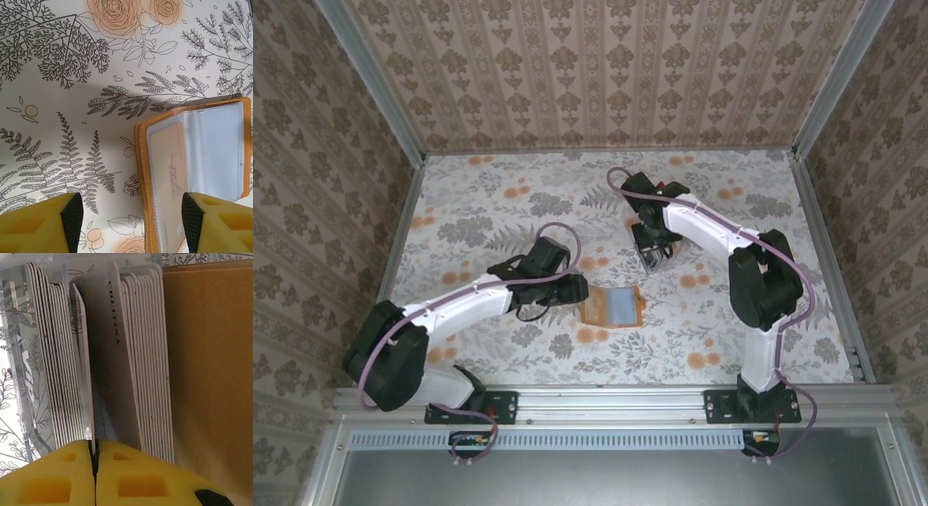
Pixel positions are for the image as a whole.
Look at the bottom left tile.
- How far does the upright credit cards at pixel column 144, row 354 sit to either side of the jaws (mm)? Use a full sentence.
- Seen from the wrist camera, the upright credit cards at pixel column 144, row 354 is offset from the fingertips by 14mm to the right.
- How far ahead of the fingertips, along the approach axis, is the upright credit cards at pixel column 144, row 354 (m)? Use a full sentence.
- Along where the gripper points, the separation between its tips and the upright credit cards at pixel column 144, row 354 is 0.006m.
